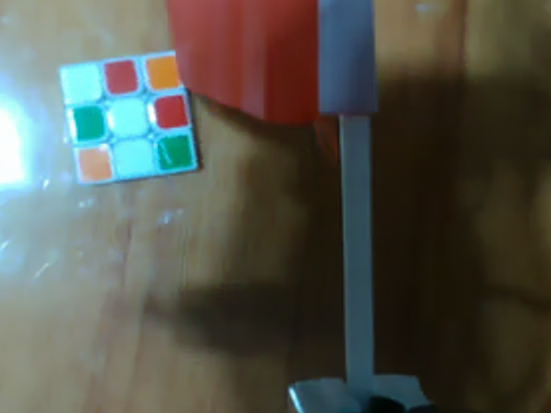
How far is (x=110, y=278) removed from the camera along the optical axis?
18.00 inches

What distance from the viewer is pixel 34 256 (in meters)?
0.449

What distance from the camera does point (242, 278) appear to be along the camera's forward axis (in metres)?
0.472

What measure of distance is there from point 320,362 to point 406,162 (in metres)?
0.115

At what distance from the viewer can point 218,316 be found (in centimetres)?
47.0

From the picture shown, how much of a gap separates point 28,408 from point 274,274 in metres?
0.143

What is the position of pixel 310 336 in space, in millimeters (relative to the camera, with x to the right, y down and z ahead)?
(18, 69, 481)

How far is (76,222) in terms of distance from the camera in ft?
1.485

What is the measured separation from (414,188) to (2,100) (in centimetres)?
21.9

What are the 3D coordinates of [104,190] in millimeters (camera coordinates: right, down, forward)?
(-87, -8, 455)

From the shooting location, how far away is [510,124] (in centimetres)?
49.9

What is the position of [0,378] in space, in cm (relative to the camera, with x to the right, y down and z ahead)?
(-13.9, 8.7, 44.8)

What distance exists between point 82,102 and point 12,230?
0.294ft

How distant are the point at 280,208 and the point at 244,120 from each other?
0.163 feet

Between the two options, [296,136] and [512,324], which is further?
[512,324]

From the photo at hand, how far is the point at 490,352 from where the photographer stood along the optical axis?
503mm

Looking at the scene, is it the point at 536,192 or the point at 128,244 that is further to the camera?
the point at 536,192

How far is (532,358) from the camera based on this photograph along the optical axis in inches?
20.01

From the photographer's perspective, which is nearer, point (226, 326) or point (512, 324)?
point (226, 326)

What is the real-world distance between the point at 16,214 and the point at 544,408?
30.3 centimetres

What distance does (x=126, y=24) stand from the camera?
1.486 ft
